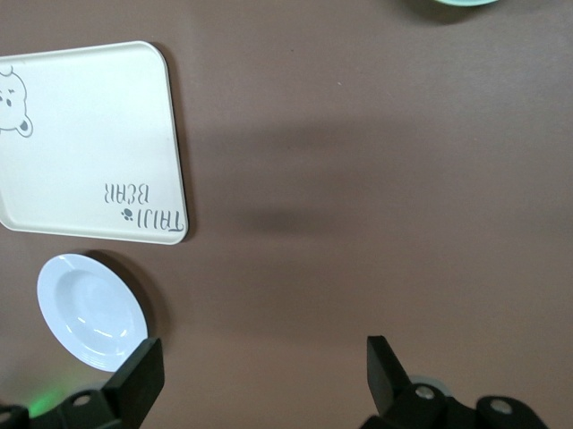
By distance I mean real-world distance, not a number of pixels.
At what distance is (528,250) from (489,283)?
54 millimetres

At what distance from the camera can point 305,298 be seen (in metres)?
0.46

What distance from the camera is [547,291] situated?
36.7 cm

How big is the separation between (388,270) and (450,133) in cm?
16.9

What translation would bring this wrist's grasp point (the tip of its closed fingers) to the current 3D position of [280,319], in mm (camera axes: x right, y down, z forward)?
(-1, 86, 323)

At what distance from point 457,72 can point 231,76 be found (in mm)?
242

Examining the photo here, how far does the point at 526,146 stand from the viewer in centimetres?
33.3

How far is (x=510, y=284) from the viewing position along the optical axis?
377 mm

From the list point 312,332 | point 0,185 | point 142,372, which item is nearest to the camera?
point 142,372

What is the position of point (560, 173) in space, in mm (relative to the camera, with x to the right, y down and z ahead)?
(262, -41, 332)

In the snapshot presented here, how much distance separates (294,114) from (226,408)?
490 millimetres

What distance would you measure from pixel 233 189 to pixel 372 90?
0.677ft

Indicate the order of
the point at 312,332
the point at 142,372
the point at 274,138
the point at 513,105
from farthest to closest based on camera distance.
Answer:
the point at 312,332 > the point at 274,138 > the point at 513,105 > the point at 142,372

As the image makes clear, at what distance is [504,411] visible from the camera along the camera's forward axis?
92 millimetres

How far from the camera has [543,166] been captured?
0.33 m

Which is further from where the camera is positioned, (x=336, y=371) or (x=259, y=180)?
(x=336, y=371)

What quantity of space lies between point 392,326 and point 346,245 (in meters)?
0.12

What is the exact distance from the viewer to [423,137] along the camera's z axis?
0.36m

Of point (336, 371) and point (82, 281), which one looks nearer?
point (336, 371)

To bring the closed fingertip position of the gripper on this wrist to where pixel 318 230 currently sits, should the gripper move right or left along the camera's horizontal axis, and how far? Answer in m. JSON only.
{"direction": "right", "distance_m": 0.047}

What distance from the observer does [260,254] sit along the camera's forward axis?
0.46m

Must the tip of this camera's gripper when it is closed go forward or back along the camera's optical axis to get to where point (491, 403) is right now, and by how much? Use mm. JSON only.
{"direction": "back", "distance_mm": 67}

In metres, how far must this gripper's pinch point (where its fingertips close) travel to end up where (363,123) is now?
0.28

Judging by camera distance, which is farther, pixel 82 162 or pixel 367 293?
pixel 82 162

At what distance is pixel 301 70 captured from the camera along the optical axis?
0.38m

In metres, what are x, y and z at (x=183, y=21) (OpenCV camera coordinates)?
(-0.122, -0.227, 0.400)

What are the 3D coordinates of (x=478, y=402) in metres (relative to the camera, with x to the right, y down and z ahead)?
(0.054, 0.054, 0.098)
